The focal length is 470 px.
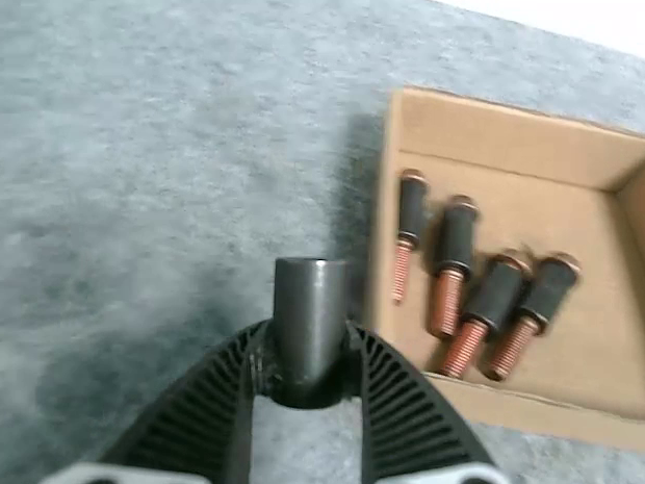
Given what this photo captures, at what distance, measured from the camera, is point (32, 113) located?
245 mm

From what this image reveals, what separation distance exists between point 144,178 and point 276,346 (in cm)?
14.7

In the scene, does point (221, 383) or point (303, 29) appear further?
point (303, 29)

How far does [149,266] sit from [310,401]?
0.383 ft

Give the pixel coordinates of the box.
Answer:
(570,406)

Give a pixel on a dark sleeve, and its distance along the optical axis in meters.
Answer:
(309, 326), 0.114 meters

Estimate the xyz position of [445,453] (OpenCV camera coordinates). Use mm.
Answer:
(22, 37, 82)

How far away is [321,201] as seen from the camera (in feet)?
0.78

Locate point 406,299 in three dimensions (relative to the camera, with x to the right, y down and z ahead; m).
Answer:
(0.038, 0.026, 0.210)

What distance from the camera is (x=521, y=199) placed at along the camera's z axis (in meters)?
0.26

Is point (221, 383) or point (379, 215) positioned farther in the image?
point (379, 215)

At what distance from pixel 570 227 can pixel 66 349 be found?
0.25 m

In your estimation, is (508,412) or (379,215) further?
(379,215)

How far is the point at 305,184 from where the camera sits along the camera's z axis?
24.4 cm

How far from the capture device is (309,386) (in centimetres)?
11.4

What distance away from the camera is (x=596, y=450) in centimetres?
18.4

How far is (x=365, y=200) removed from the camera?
244 millimetres

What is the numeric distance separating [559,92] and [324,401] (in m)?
0.31

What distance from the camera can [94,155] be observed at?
23.5 cm
